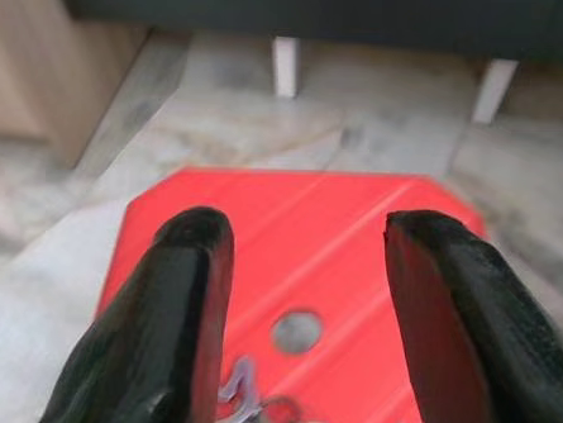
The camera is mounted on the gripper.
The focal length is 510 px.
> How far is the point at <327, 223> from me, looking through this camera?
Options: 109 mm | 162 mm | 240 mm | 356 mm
356 mm
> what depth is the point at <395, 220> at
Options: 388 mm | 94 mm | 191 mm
94 mm
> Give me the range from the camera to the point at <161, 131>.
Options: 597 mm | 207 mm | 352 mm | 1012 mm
1012 mm
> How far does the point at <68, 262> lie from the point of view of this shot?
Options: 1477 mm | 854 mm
854 mm
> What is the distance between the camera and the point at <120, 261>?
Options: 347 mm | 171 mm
347 mm
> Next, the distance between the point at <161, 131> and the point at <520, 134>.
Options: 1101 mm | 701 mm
701 mm
